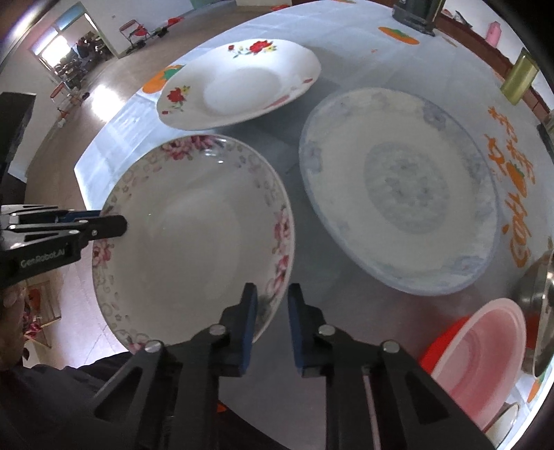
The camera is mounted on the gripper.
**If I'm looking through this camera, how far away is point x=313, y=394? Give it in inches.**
approximately 4.6 in

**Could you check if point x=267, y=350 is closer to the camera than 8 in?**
yes

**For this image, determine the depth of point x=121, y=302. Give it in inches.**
approximately 5.5 in

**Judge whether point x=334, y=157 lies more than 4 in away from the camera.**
yes

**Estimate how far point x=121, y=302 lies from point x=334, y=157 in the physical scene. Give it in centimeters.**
approximately 20.5 cm

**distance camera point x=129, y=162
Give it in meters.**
approximately 0.196 m

